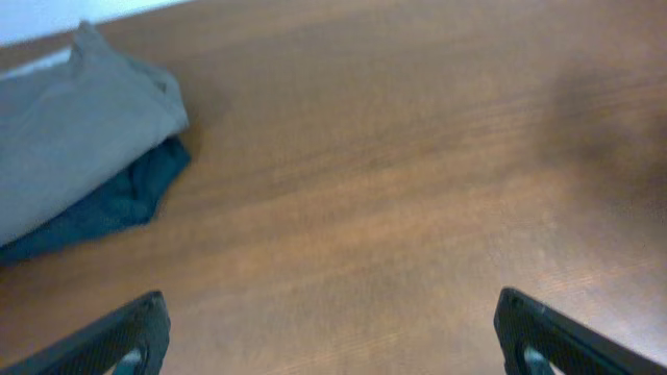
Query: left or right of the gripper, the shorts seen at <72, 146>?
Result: That's left.
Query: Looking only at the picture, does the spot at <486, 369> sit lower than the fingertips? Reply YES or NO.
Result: YES.
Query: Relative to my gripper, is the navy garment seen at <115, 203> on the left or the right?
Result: From what I can see, left.
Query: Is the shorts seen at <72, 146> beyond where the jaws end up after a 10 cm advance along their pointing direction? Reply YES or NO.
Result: YES
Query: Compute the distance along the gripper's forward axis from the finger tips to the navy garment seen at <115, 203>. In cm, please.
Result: The navy garment seen at <115, 203> is 22.9 cm ahead.
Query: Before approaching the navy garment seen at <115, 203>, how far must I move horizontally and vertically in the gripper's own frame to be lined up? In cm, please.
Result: The sideways and vertical offset from the gripper's axis to the navy garment seen at <115, 203> is 22.4 cm left and 9.3 cm down.
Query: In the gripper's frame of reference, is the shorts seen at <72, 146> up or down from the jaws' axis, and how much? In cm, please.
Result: For the arm to point straight at the shorts seen at <72, 146>, its up/down shift in the gripper's frame is 3.5 cm down.
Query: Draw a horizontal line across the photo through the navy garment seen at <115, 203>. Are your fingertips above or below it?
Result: The fingertips appear below the navy garment seen at <115, 203> in the photo.
